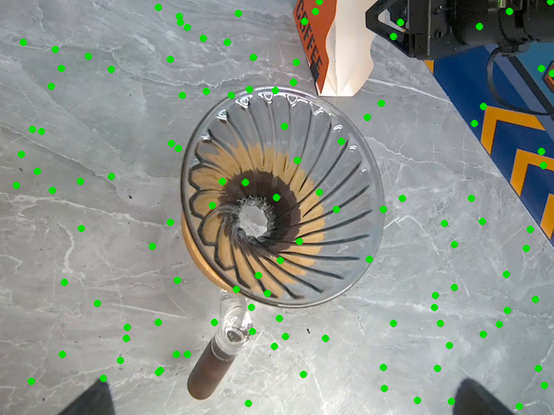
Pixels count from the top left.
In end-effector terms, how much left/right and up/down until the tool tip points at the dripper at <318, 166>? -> 2.2 centimetres to the right; 0.8 centimetres up
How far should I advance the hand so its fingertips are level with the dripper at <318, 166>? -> ~14.2 centimetres
